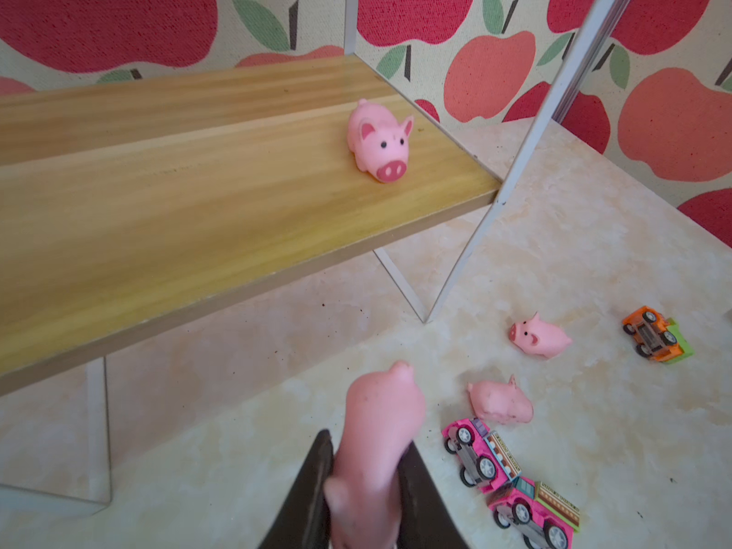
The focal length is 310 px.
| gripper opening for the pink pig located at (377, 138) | 3.7 cm |
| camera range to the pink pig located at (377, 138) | 16.3 cm |
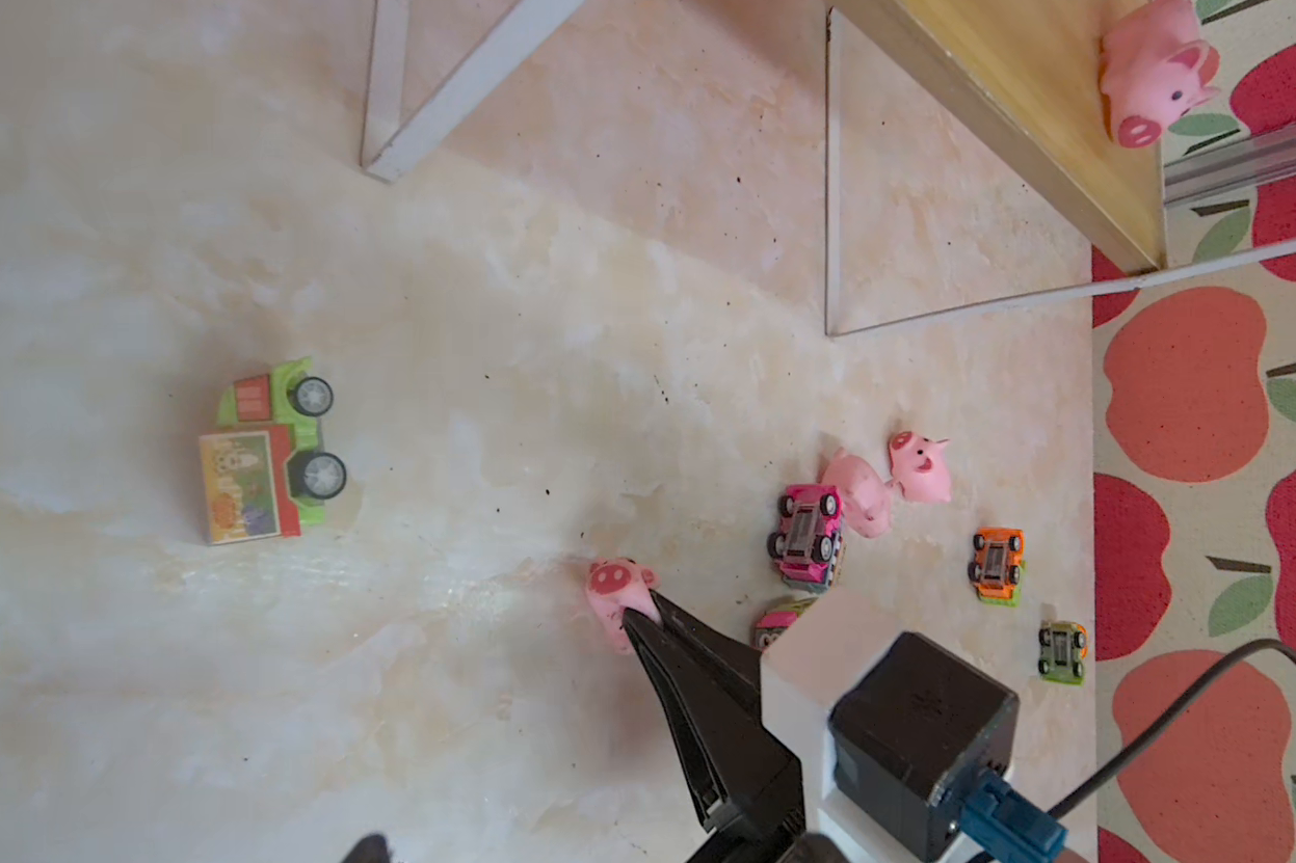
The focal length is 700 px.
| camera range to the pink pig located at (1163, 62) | 24.5 cm |
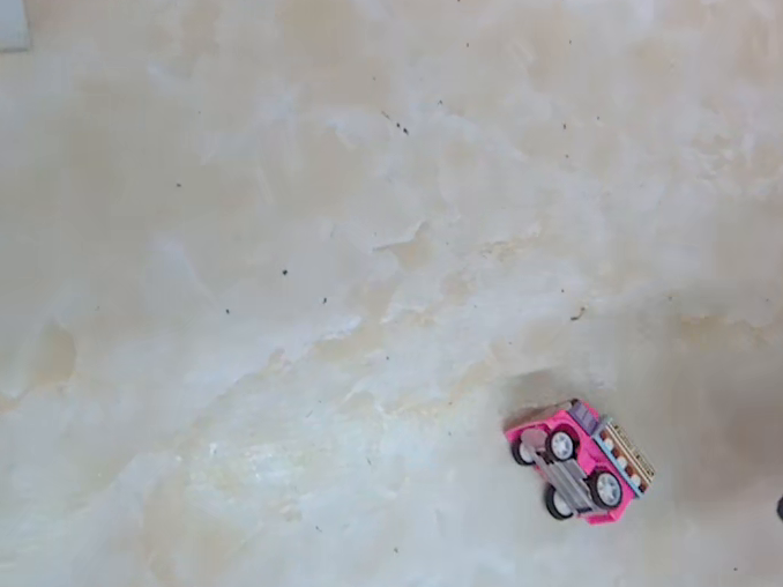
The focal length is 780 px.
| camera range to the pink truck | 29.5 cm |
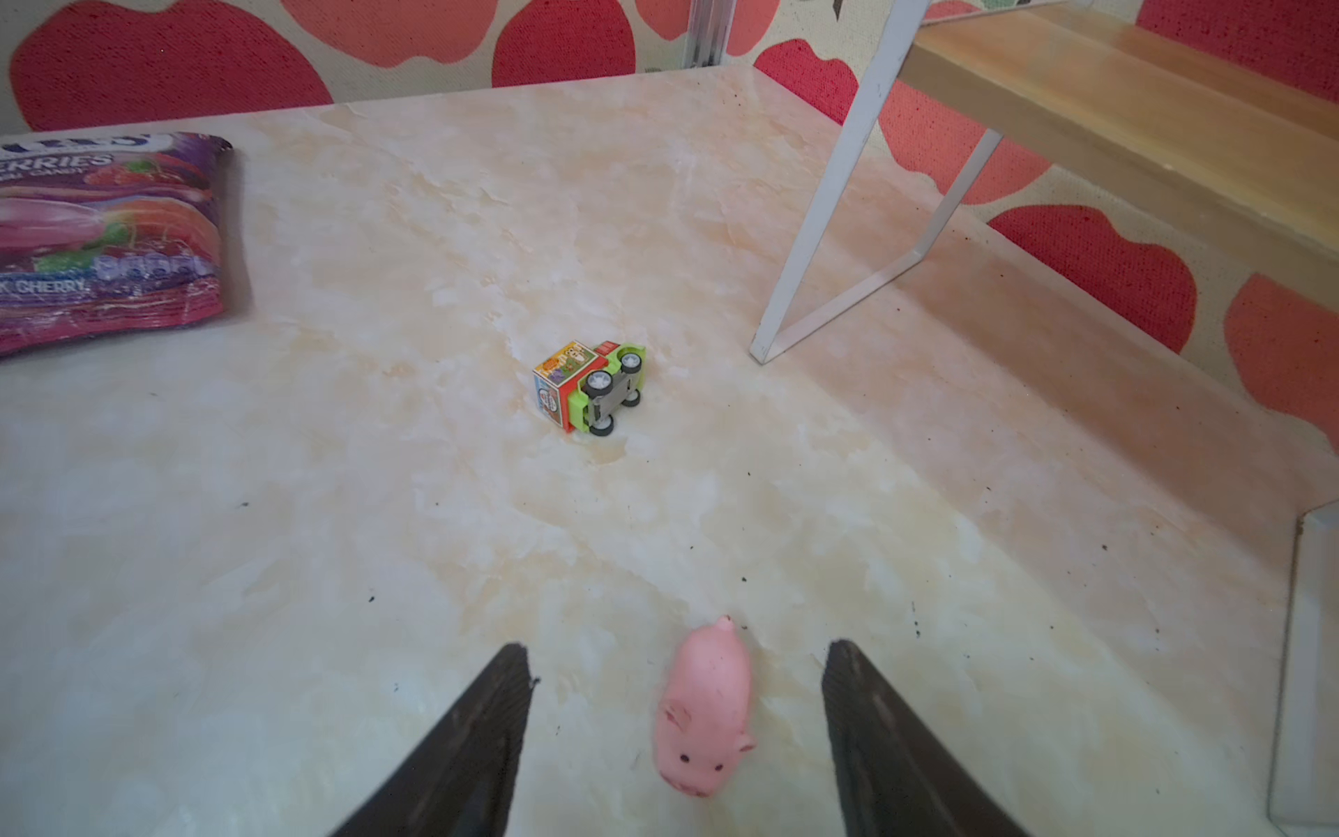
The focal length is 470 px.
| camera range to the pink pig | 16.3 cm |
